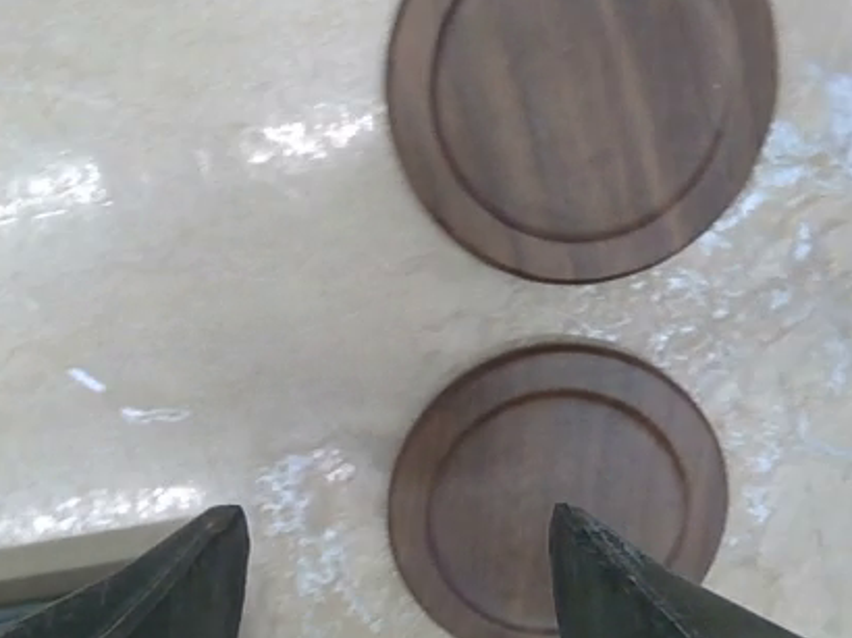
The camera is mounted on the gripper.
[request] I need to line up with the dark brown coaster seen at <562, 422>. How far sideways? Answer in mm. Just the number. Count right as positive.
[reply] 41
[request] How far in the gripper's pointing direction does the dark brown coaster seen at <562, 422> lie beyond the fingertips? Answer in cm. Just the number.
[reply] 5.3
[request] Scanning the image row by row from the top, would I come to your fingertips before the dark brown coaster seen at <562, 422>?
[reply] no
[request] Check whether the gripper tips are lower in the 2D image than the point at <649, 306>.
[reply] yes
